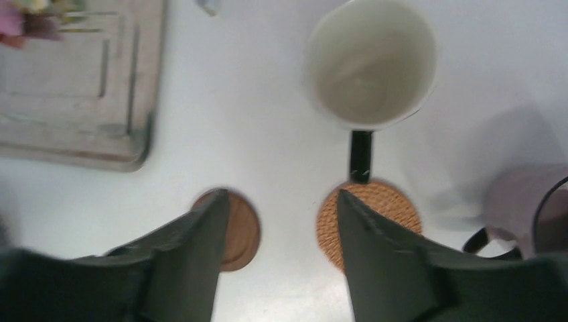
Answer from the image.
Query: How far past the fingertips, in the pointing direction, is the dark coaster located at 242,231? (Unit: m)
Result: 0.056 m
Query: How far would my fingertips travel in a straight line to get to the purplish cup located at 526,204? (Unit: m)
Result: 0.165 m
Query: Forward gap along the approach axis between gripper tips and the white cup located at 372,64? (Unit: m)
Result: 0.161 m
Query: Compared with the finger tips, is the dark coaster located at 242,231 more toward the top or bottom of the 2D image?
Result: bottom
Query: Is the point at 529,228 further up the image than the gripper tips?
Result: no
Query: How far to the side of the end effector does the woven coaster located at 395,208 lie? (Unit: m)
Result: 0.105 m right
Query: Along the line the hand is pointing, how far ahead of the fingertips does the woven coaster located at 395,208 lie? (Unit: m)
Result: 0.055 m
